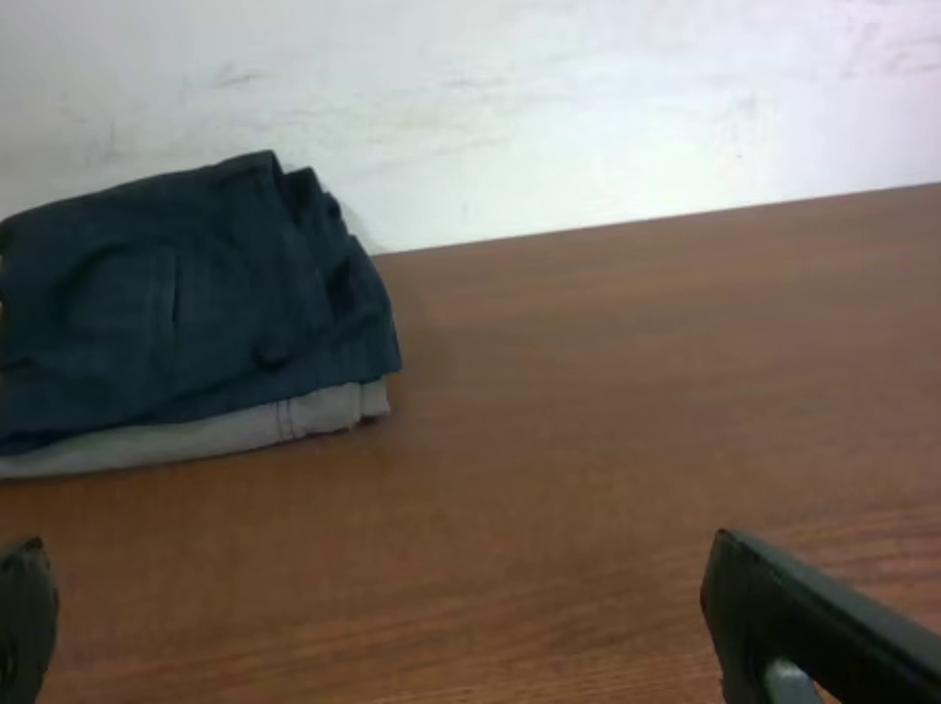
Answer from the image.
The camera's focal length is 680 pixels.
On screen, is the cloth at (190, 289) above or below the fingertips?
The cloth at (190, 289) appears above the fingertips in the picture.
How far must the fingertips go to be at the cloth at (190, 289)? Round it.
The fingertips are 0.38 m from the cloth at (190, 289).
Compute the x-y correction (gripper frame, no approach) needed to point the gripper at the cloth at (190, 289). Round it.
To center the cloth at (190, 289) on the tool axis, the gripper moves 0.13 m left and 0.10 m down.
